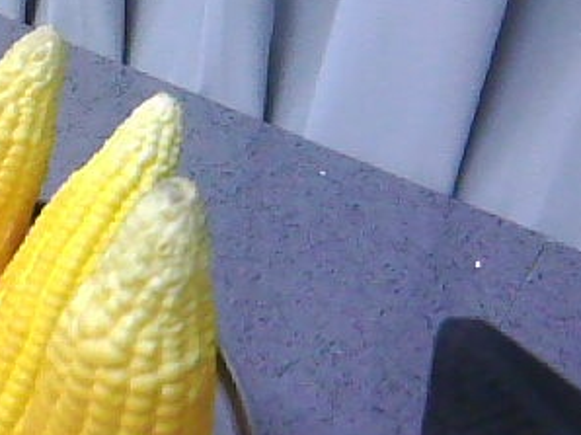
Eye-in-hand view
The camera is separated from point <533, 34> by 21.6 inches.
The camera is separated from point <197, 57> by 26.1 inches.
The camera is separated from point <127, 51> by 27.2 inches.
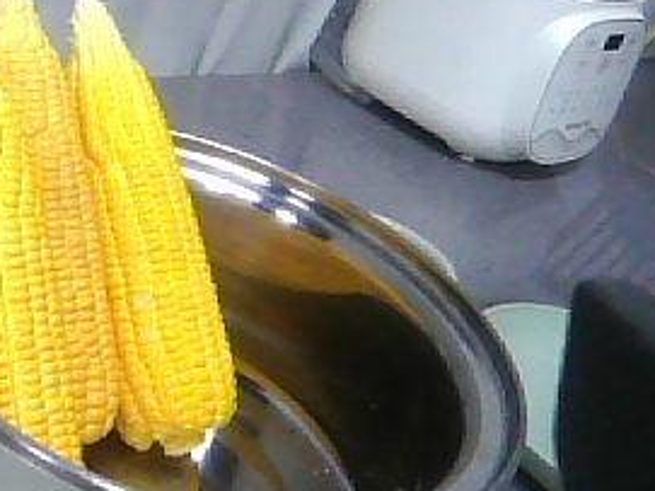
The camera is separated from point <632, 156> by 48.7 inches.
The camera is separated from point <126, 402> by 17.4 inches.
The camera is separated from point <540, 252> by 37.2 inches.
